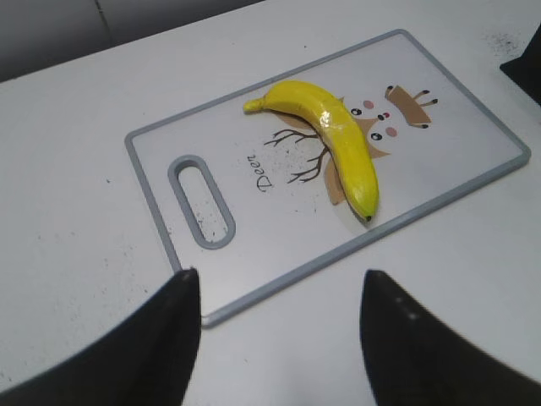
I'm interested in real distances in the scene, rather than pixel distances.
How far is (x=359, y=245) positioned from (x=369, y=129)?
134 mm

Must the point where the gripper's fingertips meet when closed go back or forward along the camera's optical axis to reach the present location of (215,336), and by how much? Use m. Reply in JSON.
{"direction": "forward", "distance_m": 0.230}

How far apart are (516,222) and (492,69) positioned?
199mm

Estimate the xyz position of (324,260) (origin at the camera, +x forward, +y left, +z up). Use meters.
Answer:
(0.371, -0.045, -0.063)

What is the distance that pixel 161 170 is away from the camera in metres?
0.428

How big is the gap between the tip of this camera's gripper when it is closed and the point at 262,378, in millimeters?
242

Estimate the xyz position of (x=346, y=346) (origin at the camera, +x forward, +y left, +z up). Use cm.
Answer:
(34.1, -6.0, -12.8)

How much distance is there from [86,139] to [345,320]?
1.082 ft

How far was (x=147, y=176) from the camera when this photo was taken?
425 mm

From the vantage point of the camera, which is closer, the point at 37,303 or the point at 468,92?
the point at 37,303

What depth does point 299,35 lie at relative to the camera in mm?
532

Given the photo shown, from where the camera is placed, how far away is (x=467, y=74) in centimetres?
48.7

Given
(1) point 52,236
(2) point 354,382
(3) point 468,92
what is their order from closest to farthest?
(2) point 354,382, (1) point 52,236, (3) point 468,92

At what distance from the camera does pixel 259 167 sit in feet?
1.394

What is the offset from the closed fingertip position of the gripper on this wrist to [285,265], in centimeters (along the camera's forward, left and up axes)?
(25.2, -0.8, -3.5)

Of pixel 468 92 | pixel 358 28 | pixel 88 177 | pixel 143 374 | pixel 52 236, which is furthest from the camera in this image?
pixel 358 28

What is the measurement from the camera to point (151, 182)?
42.1 centimetres

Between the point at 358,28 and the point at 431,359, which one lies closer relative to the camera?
the point at 431,359

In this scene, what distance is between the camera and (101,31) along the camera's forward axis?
21.81 inches

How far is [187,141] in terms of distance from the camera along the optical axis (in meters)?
0.445

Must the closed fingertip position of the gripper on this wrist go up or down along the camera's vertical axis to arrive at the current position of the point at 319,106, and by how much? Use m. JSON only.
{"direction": "up", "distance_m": 0.118}

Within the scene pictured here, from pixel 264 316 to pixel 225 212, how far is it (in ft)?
0.342

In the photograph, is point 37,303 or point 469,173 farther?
point 469,173

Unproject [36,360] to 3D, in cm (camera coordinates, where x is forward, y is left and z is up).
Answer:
(34.5, 19.5, -14.1)

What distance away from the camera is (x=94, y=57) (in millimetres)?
523

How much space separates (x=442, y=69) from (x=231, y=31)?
0.265 m

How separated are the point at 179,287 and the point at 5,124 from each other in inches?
18.58
